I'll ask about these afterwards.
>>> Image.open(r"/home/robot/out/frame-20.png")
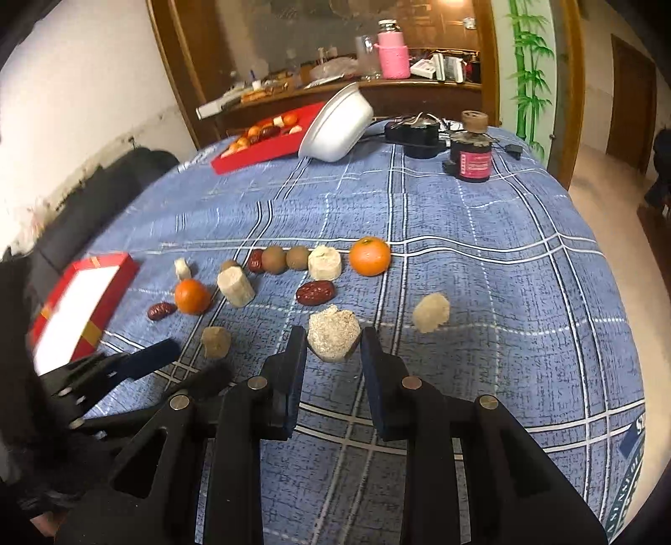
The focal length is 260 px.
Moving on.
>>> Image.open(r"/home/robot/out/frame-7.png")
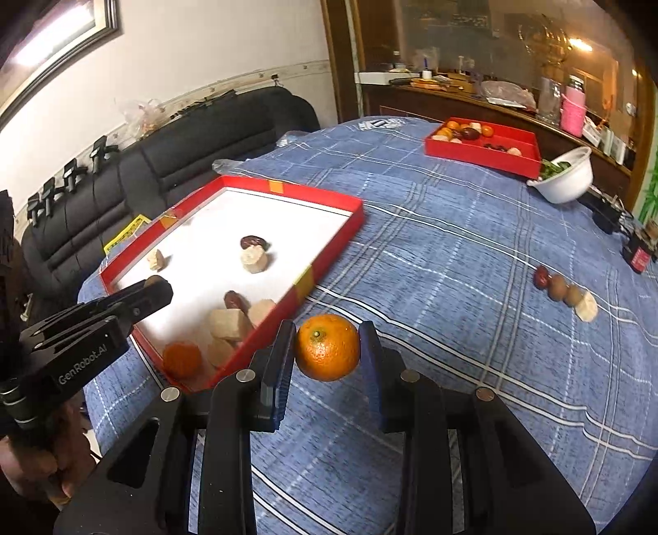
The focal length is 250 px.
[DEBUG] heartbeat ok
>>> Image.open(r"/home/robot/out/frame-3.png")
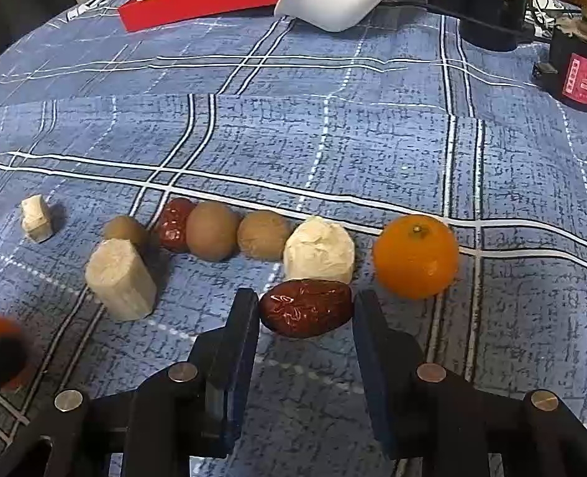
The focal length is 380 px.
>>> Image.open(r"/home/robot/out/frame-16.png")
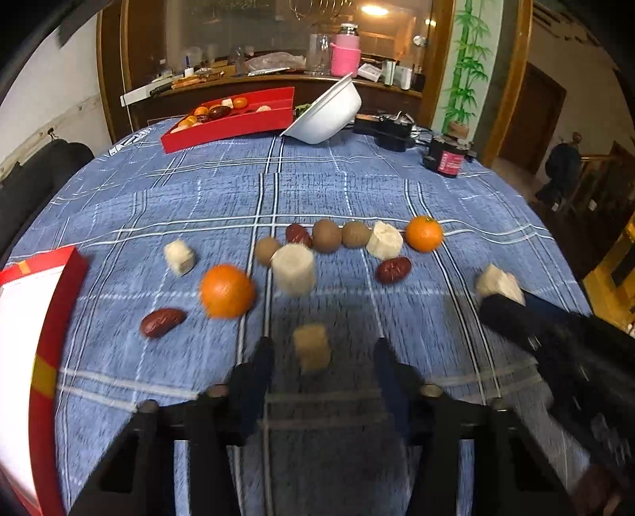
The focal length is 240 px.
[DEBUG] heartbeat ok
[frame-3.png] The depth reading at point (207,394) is 7.7 centimetres.
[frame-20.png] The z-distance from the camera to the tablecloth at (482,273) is 18.2 centimetres.
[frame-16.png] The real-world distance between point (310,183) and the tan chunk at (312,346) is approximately 18.0 centimetres.
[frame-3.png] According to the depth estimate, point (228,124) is 22.3 centimetres from the camera.
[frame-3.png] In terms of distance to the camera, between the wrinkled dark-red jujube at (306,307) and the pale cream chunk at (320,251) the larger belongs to the pale cream chunk.
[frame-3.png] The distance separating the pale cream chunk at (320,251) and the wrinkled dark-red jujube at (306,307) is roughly 3.3 centimetres.
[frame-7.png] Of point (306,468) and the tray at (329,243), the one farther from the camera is the tray at (329,243).
